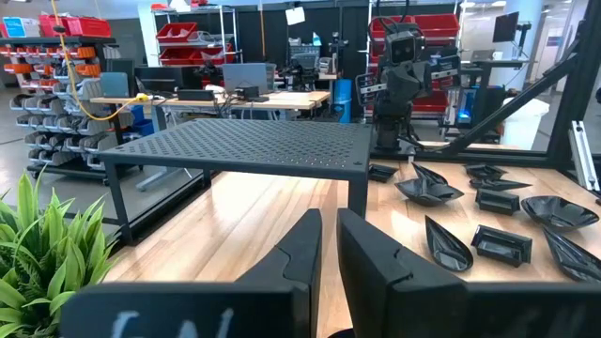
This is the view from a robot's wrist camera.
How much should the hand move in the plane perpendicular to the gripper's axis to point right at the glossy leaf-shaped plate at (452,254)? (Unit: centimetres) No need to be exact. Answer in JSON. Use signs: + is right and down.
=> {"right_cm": 18, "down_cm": 17}
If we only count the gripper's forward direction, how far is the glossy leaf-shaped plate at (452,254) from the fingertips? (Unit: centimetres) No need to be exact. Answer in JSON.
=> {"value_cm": 22}
